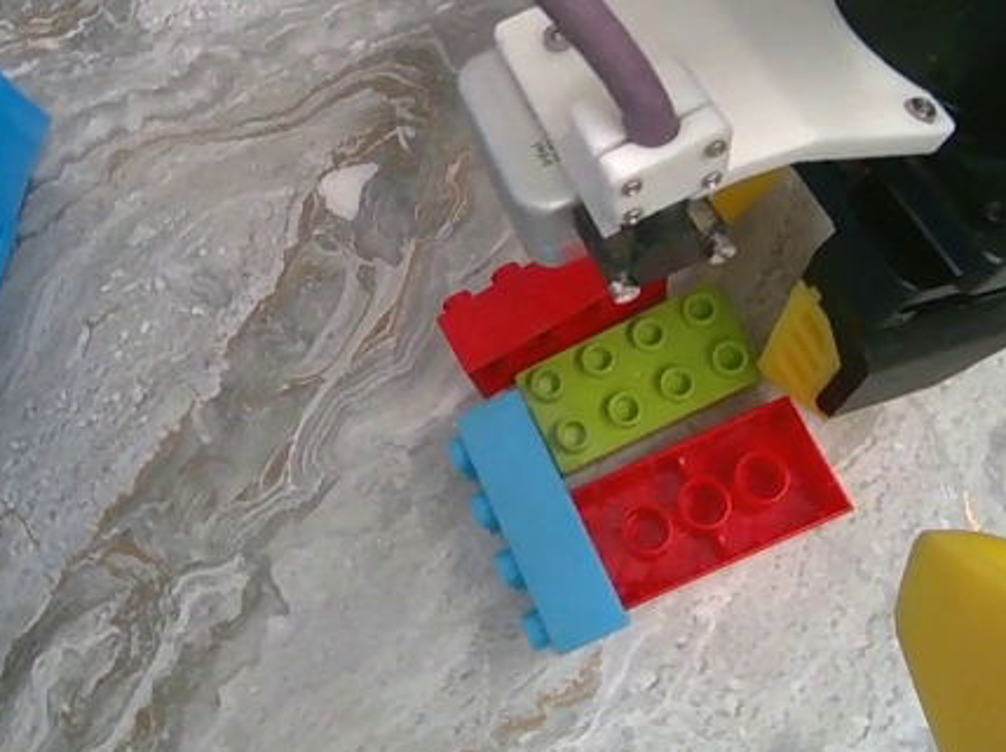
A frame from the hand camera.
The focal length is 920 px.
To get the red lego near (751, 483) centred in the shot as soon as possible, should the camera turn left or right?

Right.

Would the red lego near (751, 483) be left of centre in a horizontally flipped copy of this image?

Yes.

